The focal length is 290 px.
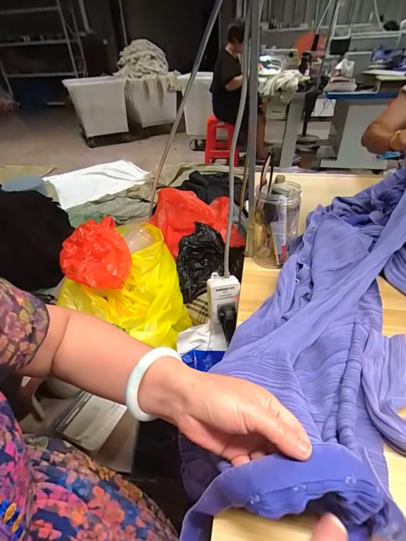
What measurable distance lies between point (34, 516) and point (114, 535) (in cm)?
8.4

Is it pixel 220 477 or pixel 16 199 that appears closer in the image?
pixel 220 477

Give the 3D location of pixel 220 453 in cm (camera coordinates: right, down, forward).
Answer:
(1.6, 16.0, 25.4)

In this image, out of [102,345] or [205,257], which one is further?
[205,257]

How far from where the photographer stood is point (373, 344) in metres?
0.413

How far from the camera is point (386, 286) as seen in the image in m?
0.524

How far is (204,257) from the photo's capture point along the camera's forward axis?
73.8cm

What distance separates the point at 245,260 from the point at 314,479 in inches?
17.29

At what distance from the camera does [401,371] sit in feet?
1.247

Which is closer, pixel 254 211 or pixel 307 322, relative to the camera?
pixel 307 322

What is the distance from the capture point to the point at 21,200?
1.983 metres

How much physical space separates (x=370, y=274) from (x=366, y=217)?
0.178 meters

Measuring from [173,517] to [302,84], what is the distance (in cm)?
289.9

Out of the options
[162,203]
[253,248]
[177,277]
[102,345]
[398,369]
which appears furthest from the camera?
[162,203]

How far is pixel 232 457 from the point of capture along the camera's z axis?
25.4cm

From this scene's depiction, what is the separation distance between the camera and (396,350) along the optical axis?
40.5 cm

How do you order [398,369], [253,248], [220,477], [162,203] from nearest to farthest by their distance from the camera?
[220,477], [398,369], [253,248], [162,203]

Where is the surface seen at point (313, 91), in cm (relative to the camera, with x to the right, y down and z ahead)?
(89.2, -144.0, 232.8)

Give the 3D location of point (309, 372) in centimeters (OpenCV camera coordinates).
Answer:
(14.0, 13.4, 38.0)

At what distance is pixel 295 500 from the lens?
20.9 cm

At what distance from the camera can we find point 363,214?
0.614 m

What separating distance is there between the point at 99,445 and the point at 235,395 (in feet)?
1.278

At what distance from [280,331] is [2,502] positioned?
332mm
